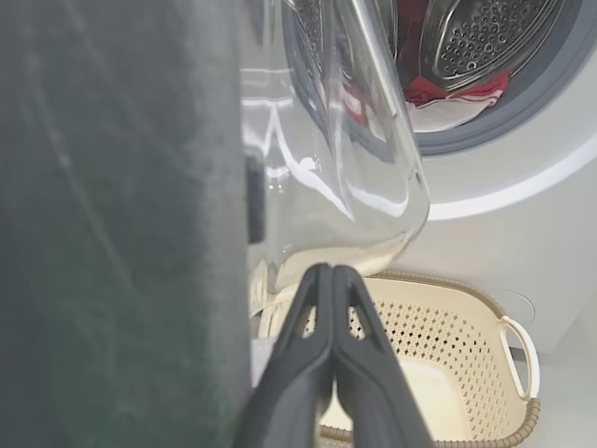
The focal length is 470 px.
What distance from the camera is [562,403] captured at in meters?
0.584

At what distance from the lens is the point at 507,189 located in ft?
1.413

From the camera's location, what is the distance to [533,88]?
0.372 metres

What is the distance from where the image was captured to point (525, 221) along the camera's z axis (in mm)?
452

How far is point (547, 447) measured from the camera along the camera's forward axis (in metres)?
0.539

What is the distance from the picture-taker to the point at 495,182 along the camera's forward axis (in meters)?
0.429

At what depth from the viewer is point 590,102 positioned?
1.198 ft

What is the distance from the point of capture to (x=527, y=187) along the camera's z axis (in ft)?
1.396

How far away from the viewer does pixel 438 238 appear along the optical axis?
48.1 centimetres
